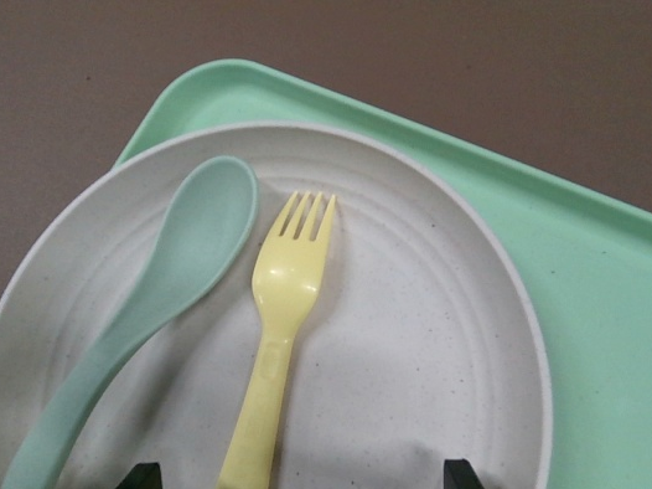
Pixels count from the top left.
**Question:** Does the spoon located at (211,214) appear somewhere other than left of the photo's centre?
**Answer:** no

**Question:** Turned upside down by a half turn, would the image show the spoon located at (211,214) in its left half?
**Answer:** no

